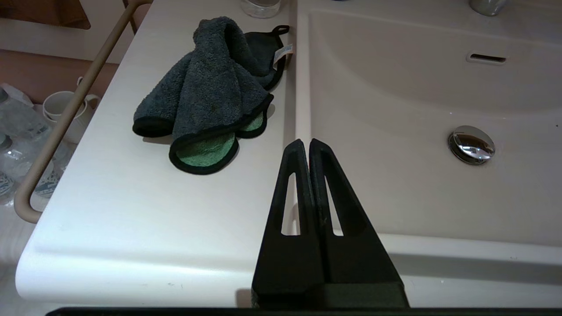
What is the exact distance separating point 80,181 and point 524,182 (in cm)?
55.6

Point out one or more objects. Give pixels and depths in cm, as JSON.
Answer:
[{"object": "sink basin", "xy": [395, 131], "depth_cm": 43.4}, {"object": "counter", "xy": [132, 220], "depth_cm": 27.4}, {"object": "chrome drain plug", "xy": [471, 144], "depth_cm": 42.7}, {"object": "towel", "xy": [210, 94], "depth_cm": 29.8}]

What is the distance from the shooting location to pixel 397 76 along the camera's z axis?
46.6 centimetres

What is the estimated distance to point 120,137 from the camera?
1.078ft

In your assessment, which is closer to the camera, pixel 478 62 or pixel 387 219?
pixel 387 219

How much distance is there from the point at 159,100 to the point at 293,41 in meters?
0.205

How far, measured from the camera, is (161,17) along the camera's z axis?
46.6 centimetres

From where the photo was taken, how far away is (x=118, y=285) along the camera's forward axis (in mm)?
241

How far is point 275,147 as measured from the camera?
0.345 metres

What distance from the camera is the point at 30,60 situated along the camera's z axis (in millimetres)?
650

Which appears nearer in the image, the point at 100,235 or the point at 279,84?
the point at 100,235

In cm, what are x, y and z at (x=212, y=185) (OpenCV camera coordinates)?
(-7.5, 2.5, 30.8)

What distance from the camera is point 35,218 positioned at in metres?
0.275

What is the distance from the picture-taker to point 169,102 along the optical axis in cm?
28.9

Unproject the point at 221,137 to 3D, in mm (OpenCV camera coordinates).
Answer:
(-67, -28, 319)

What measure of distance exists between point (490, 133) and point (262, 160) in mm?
376

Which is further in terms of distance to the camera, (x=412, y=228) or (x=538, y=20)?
(x=538, y=20)

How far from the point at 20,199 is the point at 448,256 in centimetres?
41.1
